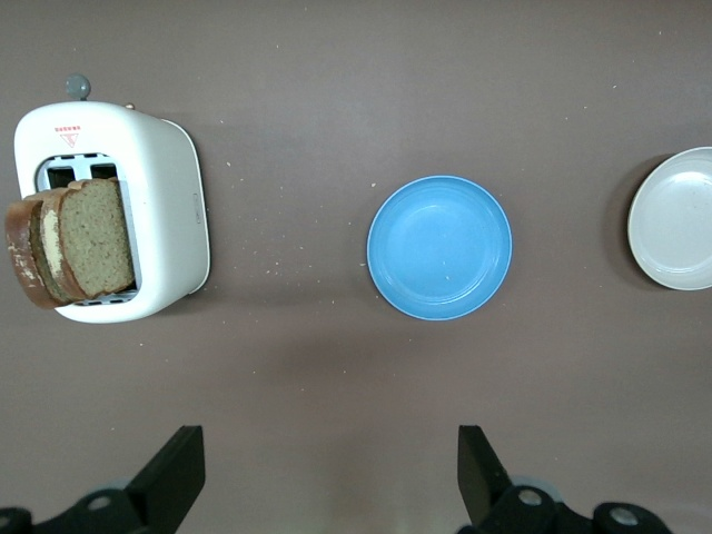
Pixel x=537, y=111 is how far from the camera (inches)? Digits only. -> 22.8
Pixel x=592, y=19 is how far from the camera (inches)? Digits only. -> 22.0
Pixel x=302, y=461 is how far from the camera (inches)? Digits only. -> 26.1
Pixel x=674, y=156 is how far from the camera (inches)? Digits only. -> 22.7
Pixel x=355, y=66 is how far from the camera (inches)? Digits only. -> 22.0
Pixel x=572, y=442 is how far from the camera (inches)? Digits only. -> 26.5
